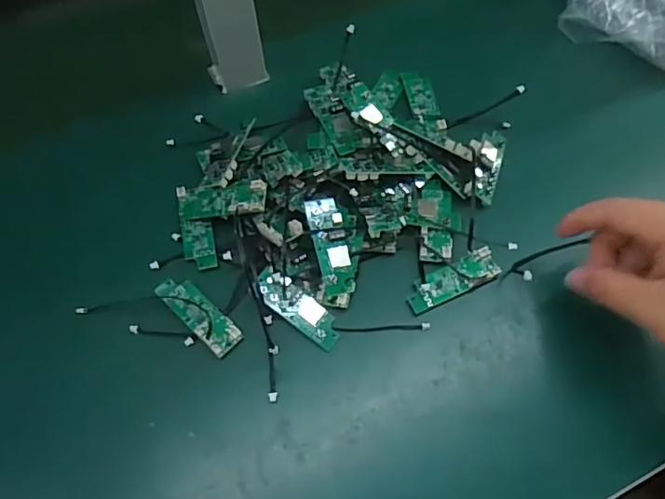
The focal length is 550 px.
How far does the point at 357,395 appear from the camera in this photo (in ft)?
1.196

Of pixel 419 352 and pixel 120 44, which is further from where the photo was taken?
pixel 120 44

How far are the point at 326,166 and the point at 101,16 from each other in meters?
0.296

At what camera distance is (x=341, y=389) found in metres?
0.365

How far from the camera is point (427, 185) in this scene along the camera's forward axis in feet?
1.395

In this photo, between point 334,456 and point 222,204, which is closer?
point 334,456

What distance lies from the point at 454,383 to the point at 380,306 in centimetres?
7.2

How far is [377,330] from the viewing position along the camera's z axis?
380 mm

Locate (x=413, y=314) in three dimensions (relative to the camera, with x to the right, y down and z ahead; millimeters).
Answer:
(57, 46, 385)

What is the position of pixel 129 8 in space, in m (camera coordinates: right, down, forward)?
(-0.205, -0.244, 0.555)

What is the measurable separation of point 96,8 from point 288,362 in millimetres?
401

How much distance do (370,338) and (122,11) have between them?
1.376 ft

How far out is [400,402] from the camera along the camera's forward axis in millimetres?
363

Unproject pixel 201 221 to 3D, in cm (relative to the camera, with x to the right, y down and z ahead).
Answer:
(-10.0, -2.2, 41.8)

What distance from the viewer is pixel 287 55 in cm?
50.6

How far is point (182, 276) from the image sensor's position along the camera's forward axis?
1.303 ft

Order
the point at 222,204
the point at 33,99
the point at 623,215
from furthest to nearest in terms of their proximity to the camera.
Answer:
the point at 33,99 → the point at 222,204 → the point at 623,215

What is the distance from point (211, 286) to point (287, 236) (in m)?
0.069

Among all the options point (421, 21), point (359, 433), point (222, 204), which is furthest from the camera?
point (421, 21)

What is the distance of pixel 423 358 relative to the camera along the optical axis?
0.374 m

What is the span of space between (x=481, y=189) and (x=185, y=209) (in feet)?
0.743

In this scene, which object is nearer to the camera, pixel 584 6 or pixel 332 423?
pixel 332 423

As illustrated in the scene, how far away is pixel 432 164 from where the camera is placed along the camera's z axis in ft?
1.393
